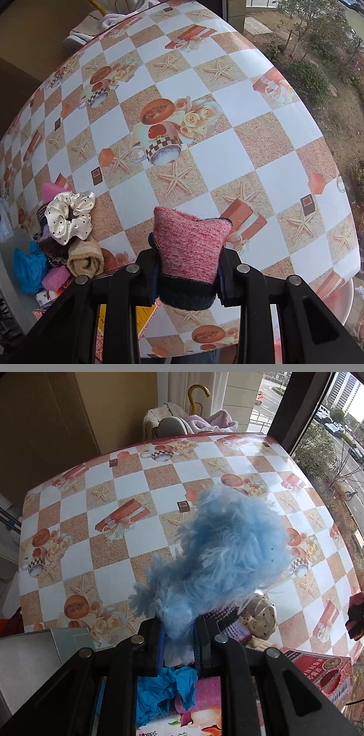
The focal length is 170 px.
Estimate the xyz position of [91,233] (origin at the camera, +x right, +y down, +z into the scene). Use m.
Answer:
(-0.147, 0.081, 0.243)

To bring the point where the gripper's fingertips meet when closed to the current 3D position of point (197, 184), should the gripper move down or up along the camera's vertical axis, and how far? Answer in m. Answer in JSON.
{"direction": "up", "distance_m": 0.040}

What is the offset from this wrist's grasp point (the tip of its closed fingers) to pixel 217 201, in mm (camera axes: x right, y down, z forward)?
(39, -19, 85)

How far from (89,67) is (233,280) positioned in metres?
0.436

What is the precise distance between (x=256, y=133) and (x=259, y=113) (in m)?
0.033

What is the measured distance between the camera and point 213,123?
8.74 inches

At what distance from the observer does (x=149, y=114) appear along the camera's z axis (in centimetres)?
24.1

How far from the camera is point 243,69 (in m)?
0.219

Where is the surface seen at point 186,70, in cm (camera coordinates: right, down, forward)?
(0.5, -18.0, 23.7)

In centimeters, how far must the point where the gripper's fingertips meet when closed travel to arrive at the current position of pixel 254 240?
11.6

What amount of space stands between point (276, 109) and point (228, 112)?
7.2cm

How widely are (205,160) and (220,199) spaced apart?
0.174 feet

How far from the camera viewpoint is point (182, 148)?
0.745 feet

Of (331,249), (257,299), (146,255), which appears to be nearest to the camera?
(257,299)

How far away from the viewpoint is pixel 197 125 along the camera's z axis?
0.226 meters

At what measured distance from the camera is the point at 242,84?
0.218m

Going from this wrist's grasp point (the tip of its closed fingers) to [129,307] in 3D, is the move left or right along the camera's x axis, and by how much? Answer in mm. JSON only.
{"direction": "left", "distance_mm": 26}

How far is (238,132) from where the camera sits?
215mm

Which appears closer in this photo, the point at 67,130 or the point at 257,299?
the point at 257,299

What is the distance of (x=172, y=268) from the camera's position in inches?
2.99

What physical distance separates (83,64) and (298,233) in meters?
0.533

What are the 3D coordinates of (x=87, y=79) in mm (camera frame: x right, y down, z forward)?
(-202, -219, 279)

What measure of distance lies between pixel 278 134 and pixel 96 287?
0.249 m

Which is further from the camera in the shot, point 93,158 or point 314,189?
point 93,158

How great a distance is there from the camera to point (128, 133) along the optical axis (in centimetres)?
24.5

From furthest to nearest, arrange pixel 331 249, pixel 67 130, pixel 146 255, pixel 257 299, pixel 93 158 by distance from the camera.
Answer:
pixel 67 130 → pixel 93 158 → pixel 331 249 → pixel 146 255 → pixel 257 299

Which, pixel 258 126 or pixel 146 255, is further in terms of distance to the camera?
pixel 258 126
